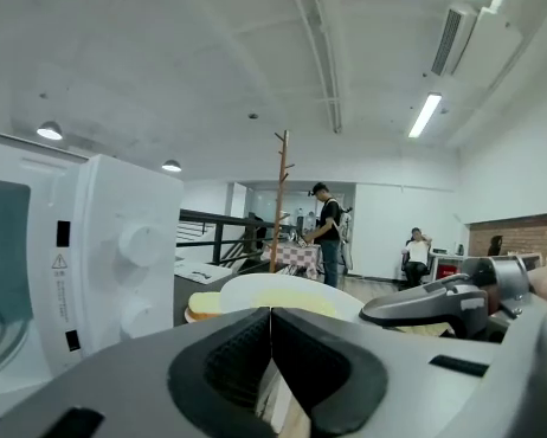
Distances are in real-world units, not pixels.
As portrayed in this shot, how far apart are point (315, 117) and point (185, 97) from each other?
281.9 cm

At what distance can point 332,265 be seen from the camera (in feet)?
7.599

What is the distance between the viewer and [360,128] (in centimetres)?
373.4

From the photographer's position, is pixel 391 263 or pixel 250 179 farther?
pixel 250 179

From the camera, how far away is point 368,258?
3570mm

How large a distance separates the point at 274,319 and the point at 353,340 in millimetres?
48

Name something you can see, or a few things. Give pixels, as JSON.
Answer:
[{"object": "plate", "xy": [285, 292]}]

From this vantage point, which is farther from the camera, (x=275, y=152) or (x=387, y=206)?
(x=275, y=152)

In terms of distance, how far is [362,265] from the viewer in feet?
11.790

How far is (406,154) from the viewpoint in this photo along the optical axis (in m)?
3.421

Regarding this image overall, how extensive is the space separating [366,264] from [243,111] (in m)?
4.299

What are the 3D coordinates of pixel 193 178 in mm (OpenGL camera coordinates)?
(-2347, 1215, -4942)

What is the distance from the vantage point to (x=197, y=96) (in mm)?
3055

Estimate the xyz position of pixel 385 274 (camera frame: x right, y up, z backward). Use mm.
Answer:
(2407, -1173, -3413)

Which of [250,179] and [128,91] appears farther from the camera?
[250,179]

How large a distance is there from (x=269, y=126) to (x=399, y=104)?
2931mm

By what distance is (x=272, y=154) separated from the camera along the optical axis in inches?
171.87

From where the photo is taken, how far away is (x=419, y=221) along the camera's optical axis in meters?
3.276
